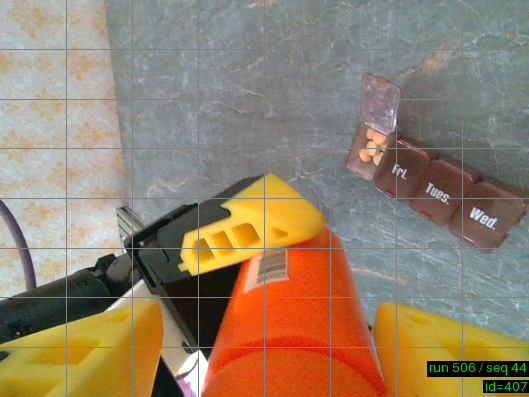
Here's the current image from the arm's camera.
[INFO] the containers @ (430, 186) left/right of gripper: right
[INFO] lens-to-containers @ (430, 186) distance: 8.2 inches
